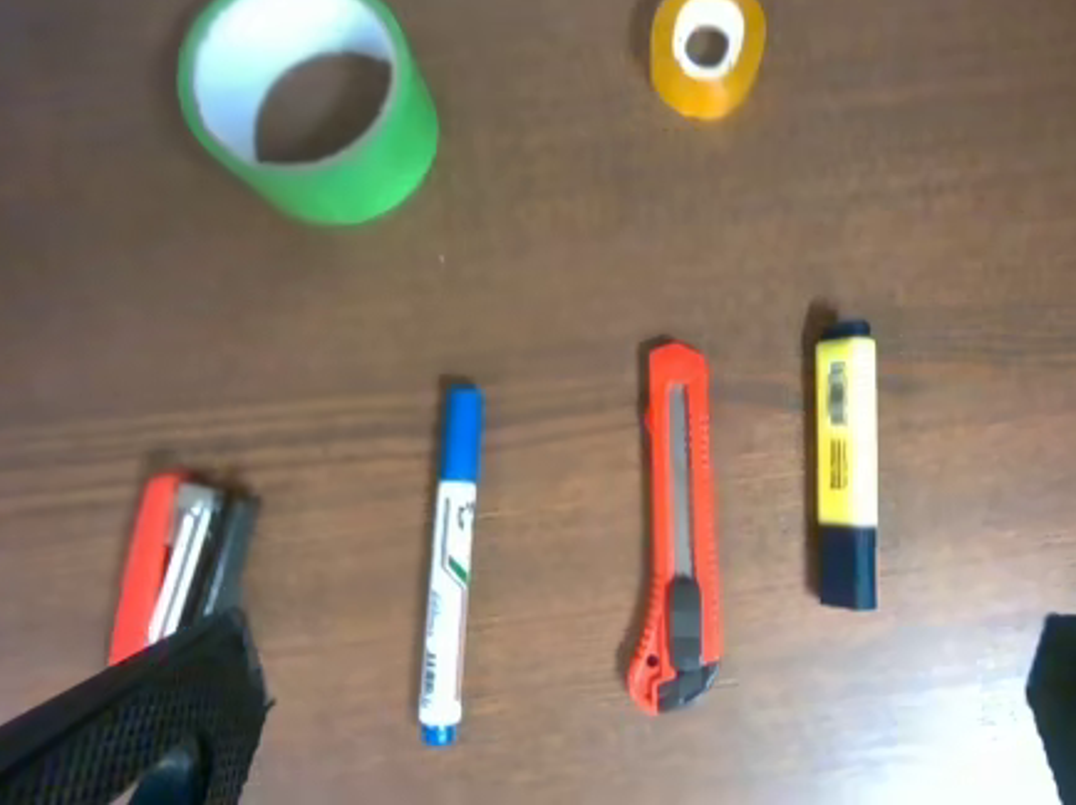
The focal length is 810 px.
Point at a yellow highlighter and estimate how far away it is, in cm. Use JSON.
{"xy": [844, 350], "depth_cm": 33.1}
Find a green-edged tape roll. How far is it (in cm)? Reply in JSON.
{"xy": [293, 13], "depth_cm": 33.4}
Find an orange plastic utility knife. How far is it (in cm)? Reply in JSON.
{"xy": [673, 670], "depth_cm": 31.8}
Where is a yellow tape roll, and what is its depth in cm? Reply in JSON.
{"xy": [705, 38], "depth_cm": 37.3}
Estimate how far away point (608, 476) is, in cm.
34.0
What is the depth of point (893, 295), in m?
0.357
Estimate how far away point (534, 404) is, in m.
0.343
